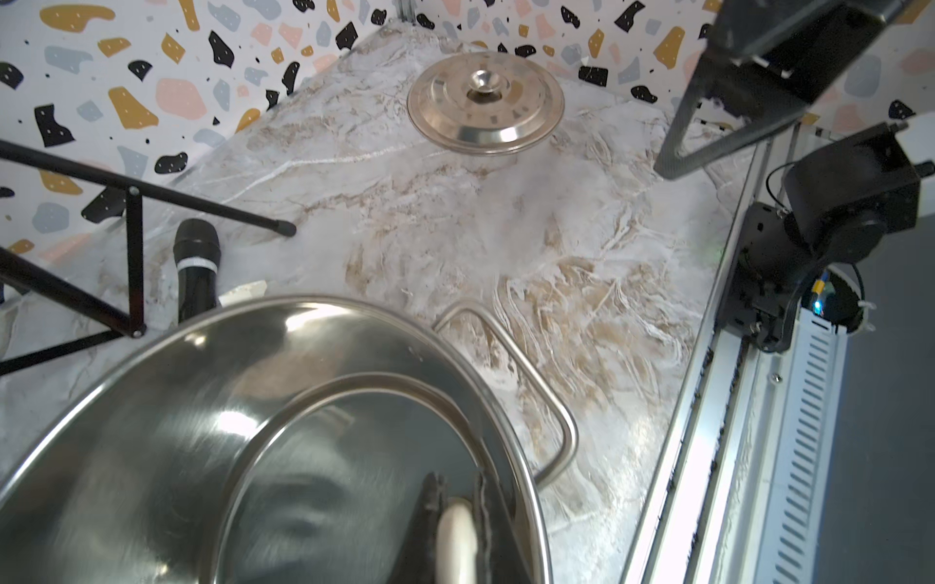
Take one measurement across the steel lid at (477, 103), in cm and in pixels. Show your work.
Physical size ≈ 26.3 cm
Edges: (407, 103), (563, 103)
Size in the image = 563 − 407 = 156 px
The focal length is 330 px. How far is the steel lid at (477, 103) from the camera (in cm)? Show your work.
Depth = focal length × physical size ÷ size in the image = 330 × 26.3 ÷ 156 = 55.6 cm
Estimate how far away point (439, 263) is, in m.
0.413
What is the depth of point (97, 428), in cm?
17.7
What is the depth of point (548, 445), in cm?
31.6
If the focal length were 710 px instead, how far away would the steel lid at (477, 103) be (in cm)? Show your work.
Depth = focal length × physical size ÷ size in the image = 710 × 26.3 ÷ 156 = 119.7 cm
